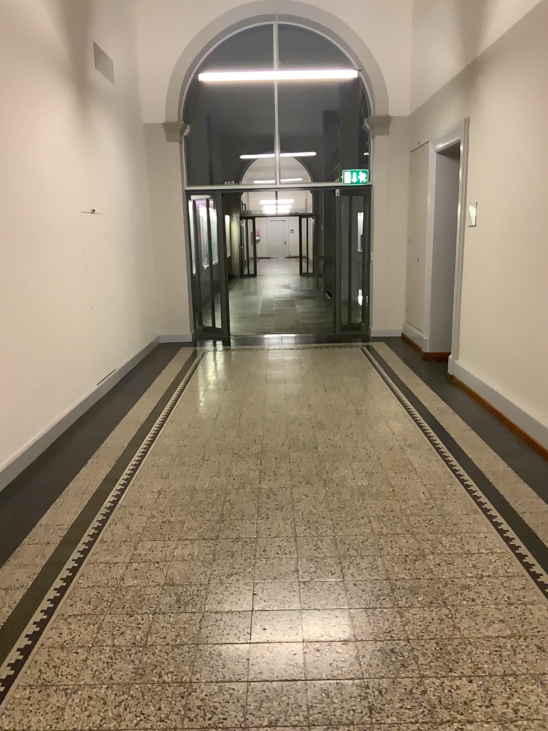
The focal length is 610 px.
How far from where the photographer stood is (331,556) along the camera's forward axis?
2.88 metres

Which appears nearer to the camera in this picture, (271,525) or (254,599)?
(254,599)

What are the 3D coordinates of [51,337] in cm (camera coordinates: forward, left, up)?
(467, 170, 16)

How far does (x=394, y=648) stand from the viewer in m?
2.23

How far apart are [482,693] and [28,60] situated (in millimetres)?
4600

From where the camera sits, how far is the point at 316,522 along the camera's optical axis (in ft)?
10.6

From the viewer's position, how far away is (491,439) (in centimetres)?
439

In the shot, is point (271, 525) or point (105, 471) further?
point (105, 471)

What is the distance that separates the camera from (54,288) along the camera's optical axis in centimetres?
472

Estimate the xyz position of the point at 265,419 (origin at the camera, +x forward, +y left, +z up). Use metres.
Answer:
(5.00, 0.06, -0.51)

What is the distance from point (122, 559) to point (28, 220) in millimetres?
2562

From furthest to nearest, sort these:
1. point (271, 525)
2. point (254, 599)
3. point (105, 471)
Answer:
1. point (105, 471)
2. point (271, 525)
3. point (254, 599)

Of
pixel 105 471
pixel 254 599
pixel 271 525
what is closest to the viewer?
pixel 254 599

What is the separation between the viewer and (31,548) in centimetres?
300

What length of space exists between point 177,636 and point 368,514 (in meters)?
1.34

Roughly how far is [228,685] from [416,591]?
93 cm

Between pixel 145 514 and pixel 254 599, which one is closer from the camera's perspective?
pixel 254 599

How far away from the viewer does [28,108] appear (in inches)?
167

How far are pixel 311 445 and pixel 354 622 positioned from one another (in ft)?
6.71

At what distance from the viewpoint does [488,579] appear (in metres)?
2.66

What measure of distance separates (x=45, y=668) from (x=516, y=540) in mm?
2166

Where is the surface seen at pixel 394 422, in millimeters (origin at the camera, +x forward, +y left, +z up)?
(4816, -959, -516)

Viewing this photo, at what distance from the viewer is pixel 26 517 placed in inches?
132
